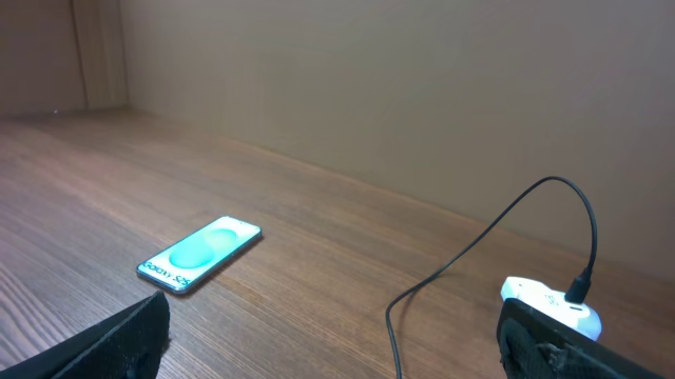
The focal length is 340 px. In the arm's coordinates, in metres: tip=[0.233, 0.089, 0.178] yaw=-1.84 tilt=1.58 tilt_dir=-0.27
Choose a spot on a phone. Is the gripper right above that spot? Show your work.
Phone: pixel (179, 267)
Where the gripper would land: below the picture
Error right in the picture ~ -0.144 m
Error up in the picture ~ 0.226 m
Picture right, in the arm's axes = (cos(yaw), sin(yaw)) = (cos(-1.84), sin(-1.84)) = (-0.266, -0.964)
Picture up, in the arm's axes = (-sin(yaw), cos(yaw)) = (0.964, -0.266)
Move = error right * picture right + error up * picture up = -0.144 * (-0.266, -0.964) + 0.226 * (0.964, -0.266) = (0.256, 0.079) m
New position = tip + move = (0.233, 0.089) + (0.256, 0.079) = (0.489, 0.168) m
Length of the move = sqrt(0.256**2 + 0.079**2) = 0.268 m
Lined up (within 0.02 m)? 0.268 >= 0.02, so no
